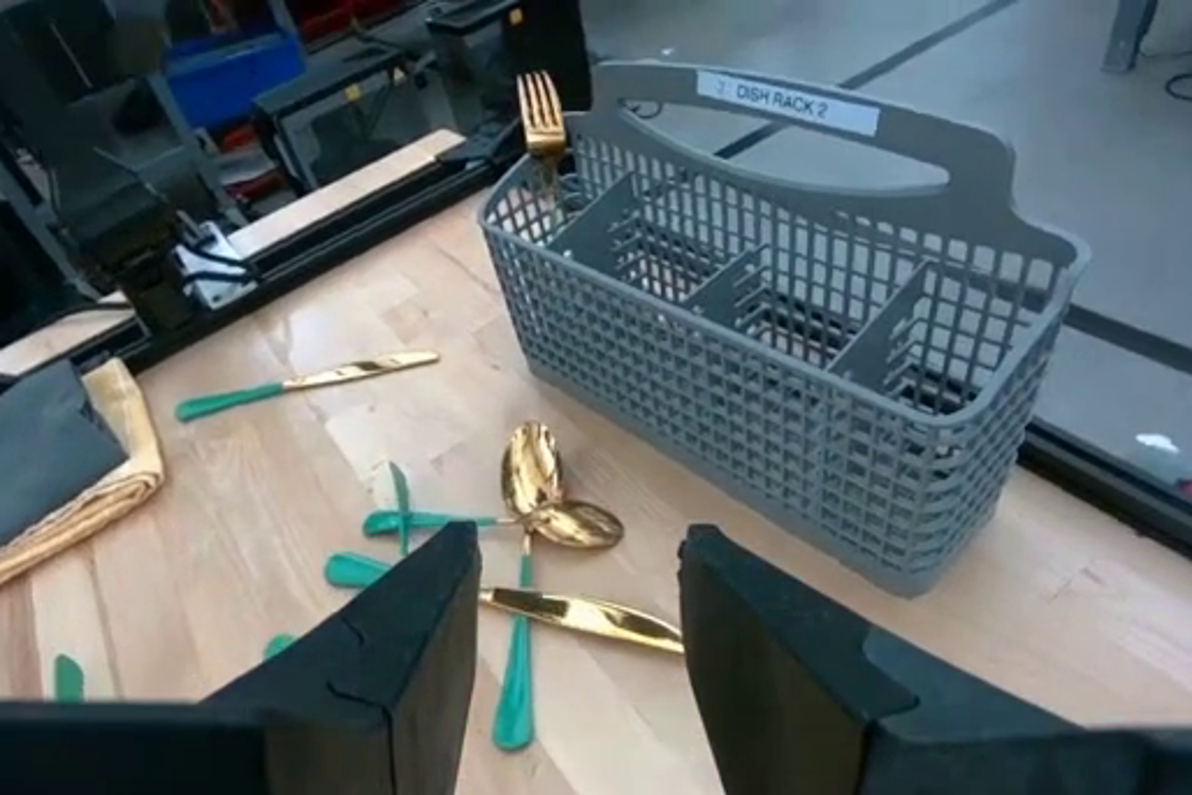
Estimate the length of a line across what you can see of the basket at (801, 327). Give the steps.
Physical size: about 22.2 cm
Edge pixels: (676, 458), (894, 105)
Size in pixels = sqrt((894 - 676)^2 + (458 - 105)^2) = 415 px
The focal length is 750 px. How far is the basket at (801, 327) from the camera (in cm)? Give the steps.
Depth = focal length * physical size / size in pixels = 750 * 22.2 / 415 = 40.1 cm
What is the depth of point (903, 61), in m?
2.54
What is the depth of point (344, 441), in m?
0.57
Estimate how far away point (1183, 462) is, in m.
1.29
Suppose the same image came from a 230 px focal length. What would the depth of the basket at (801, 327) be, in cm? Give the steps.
Depth = focal length * physical size / size in pixels = 230 * 22.2 / 415 = 12.3 cm
